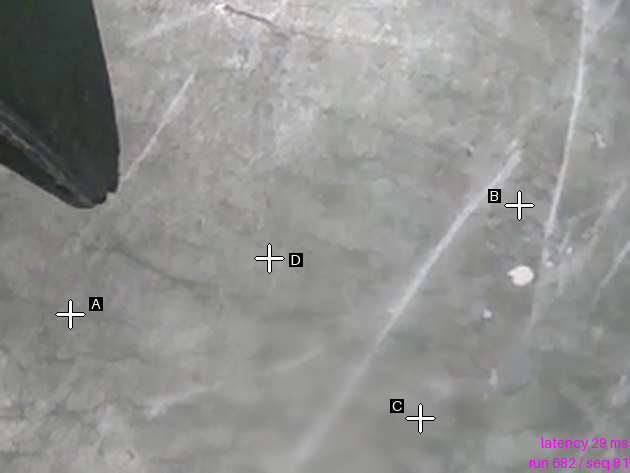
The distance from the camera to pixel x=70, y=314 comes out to 8.4 in.
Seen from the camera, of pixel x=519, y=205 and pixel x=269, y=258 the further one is pixel x=519, y=205.
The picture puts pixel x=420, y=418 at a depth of 10.2 in.
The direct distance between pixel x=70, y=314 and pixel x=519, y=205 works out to 4.9 in.
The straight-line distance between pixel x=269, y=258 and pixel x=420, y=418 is 2.4 in.
